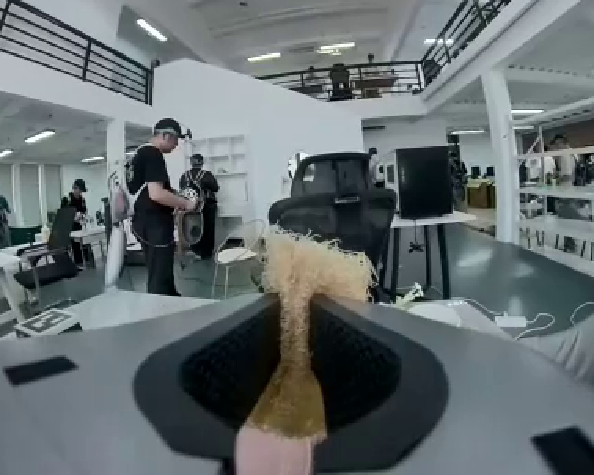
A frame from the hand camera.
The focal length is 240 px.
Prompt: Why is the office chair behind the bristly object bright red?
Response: It isn't red; it's black.

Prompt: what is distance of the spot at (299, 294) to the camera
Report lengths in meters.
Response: 0.11 m

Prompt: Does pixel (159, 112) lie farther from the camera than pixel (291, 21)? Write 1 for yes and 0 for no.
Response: 0

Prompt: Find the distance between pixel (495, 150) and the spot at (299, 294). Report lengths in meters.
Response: 3.69 m

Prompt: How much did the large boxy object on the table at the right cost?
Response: I can't tell its price from the photo.

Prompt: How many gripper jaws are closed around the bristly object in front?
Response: Two jaws are holding it.

